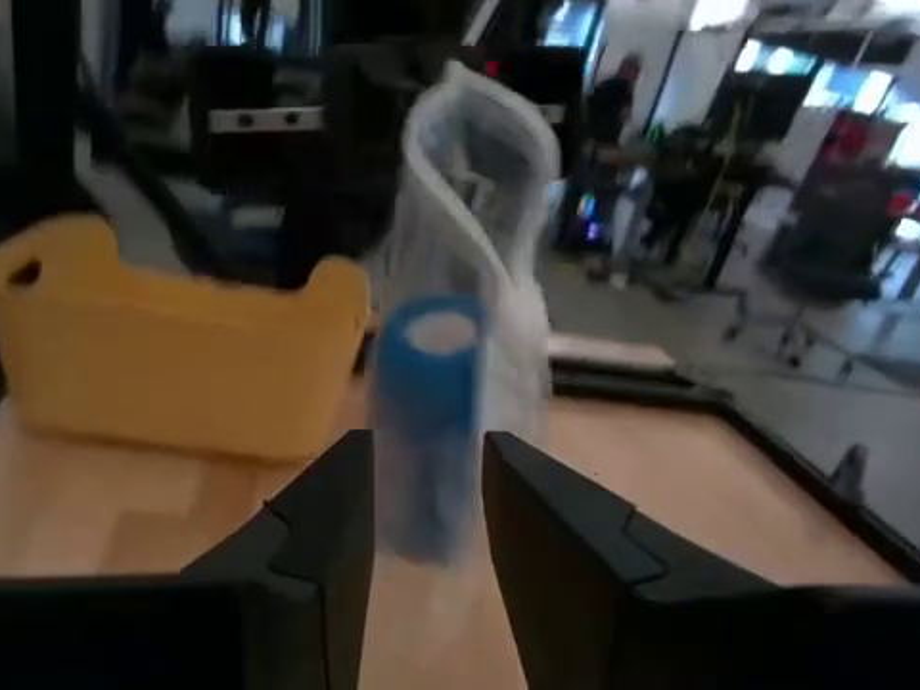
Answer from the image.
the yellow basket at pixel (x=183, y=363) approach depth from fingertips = 29 cm.
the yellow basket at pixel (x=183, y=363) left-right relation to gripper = Left.
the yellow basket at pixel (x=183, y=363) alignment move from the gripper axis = Left 14 cm and down 10 cm.
